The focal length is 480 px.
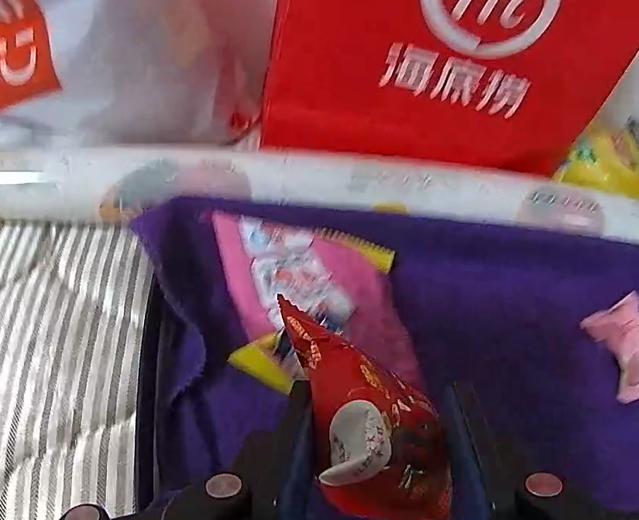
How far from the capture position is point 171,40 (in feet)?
0.771

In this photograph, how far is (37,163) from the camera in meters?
0.226

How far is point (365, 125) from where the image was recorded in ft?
0.977

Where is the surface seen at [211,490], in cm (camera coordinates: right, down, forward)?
(-2.0, 3.9, 7.4)

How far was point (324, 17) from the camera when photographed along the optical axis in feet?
0.801

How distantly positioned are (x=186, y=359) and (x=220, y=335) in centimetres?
2.6

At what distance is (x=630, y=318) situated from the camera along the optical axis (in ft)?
0.816

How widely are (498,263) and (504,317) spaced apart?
0.036 m

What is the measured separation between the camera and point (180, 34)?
23.9 centimetres

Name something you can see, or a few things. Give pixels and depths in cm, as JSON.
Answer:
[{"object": "pink snack bag", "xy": [305, 279], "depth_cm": 18.0}, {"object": "purple cloth", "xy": [513, 325], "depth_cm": 25.9}, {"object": "rolled printed sheet", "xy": [80, 190], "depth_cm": 23.0}, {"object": "small pink candy", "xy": [633, 349], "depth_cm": 23.9}, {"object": "red triangular snack packet", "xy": [371, 426], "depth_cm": 9.1}]

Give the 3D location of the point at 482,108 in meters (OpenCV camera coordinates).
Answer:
(0.104, -0.100, 0.287)

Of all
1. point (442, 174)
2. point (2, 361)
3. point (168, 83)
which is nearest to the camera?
point (2, 361)

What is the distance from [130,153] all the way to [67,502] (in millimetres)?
174

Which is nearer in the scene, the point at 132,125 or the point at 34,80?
the point at 34,80

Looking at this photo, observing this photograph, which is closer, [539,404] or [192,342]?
[192,342]

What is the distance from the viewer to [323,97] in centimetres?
28.4

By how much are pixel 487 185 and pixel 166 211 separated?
0.624ft

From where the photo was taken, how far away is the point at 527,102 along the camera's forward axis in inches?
11.14
